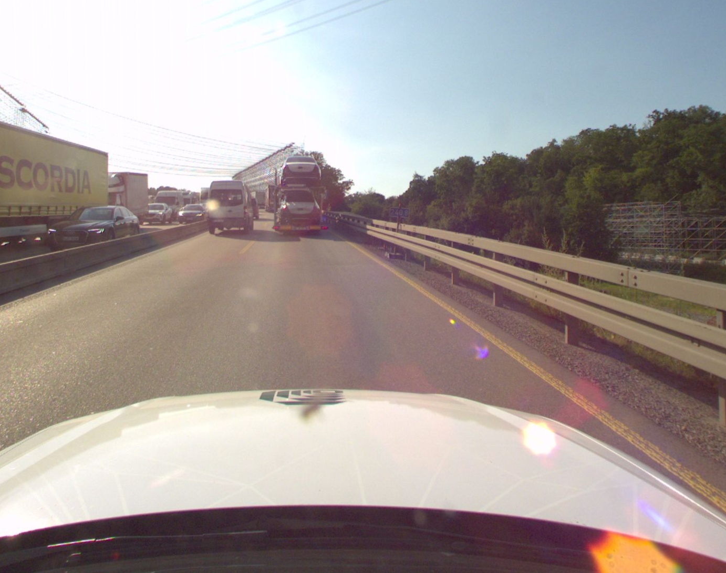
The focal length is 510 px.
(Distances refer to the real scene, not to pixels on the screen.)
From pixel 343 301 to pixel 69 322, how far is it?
3.77m

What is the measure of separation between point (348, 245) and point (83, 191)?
11676mm

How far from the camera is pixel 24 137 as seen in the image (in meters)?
14.9

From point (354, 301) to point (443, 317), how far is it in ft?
5.02

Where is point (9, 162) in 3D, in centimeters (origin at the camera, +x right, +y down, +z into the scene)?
(-1094, -364, 1407)

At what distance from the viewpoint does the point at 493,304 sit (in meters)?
8.10

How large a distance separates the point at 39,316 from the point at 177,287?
262cm

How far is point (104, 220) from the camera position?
1573 cm

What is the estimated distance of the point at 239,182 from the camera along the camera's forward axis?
23148mm

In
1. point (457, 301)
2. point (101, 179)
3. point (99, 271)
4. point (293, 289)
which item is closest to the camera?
point (457, 301)

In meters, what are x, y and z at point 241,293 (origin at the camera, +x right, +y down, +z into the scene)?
(-2.04, 0.11, 8.41)

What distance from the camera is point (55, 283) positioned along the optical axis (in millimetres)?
9246

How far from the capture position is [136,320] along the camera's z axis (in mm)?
6444

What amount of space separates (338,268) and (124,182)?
20.1 metres

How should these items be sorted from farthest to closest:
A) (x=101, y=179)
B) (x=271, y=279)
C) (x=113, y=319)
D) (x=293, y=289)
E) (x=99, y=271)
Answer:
(x=101, y=179)
(x=99, y=271)
(x=271, y=279)
(x=293, y=289)
(x=113, y=319)

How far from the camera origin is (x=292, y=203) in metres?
22.9

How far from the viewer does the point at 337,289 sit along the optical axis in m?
8.79

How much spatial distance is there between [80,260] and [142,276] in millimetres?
2234

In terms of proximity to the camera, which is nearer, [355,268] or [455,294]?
[455,294]

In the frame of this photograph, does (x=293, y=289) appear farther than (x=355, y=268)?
No

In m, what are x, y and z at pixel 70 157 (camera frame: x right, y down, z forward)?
(-11.67, -4.96, 18.42)

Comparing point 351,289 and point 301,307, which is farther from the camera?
point 351,289

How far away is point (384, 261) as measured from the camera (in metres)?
13.2
